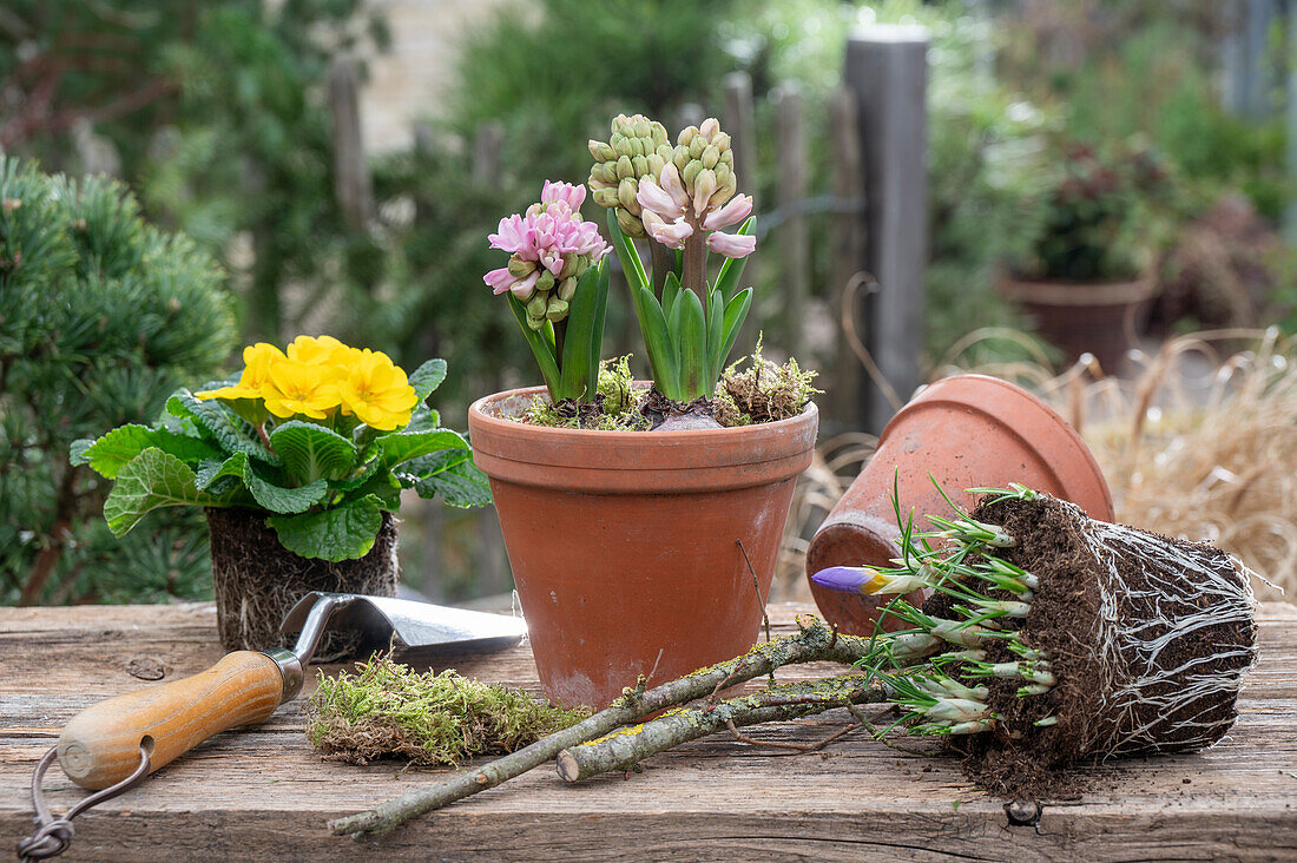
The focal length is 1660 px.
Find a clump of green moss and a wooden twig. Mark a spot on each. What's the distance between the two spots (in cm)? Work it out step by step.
Clump of green moss: pixel (423, 716), depth ~ 75.1 cm
Wooden twig: pixel (618, 717), depth ~ 73.3 cm
Gap across the image ~ 8.8 cm
Depth gap = 75.1 - 73.3 = 1.8 cm
Distance = sqrt(gap across the image**2 + depth gap**2) = sqrt(8.8**2 + 1.8**2) = 9.0 cm
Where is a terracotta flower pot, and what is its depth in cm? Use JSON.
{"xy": [637, 539], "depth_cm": 76.1}
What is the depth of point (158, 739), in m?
0.729
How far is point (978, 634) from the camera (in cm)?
71.6
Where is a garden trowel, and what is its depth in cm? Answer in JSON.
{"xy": [255, 685], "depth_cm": 77.8}
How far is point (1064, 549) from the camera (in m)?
0.717
